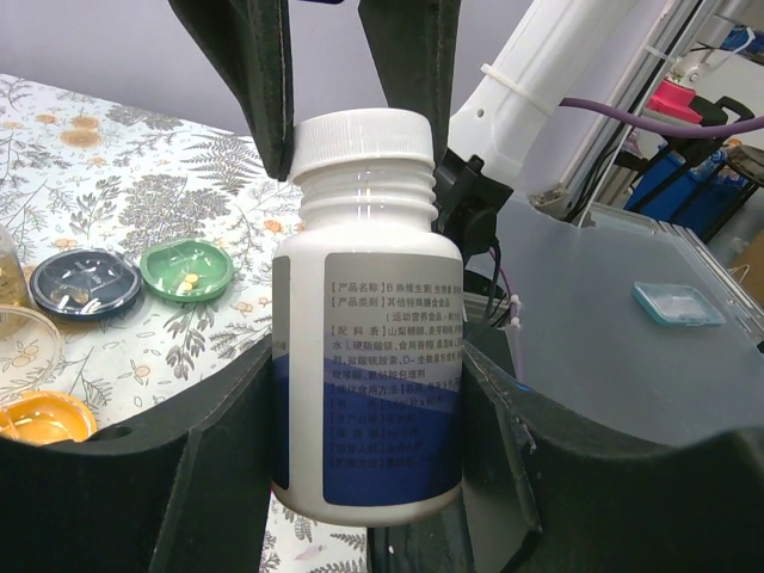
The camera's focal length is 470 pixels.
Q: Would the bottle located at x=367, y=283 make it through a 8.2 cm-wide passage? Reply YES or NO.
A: YES.
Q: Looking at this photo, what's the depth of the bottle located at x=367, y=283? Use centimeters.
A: Roughly 10.2 cm.
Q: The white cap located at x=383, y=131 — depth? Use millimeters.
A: Roughly 107 mm.
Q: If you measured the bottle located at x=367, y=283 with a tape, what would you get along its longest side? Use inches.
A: About 3.6 in, I think.
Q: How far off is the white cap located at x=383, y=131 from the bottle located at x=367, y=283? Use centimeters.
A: I get 3.6 cm.
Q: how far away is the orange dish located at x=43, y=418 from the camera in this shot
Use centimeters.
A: Looks like 28.0 cm.
